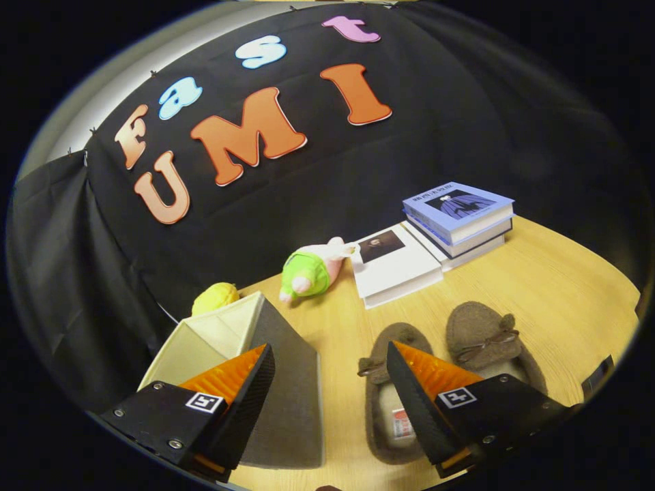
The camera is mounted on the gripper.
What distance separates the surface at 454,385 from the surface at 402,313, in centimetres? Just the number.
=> 28.4
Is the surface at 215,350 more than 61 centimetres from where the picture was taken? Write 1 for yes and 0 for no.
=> 0
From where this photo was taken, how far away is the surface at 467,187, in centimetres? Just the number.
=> 45.5
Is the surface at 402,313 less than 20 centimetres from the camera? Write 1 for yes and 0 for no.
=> 0
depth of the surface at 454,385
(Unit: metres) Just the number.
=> 0.073
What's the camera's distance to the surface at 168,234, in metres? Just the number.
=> 0.766
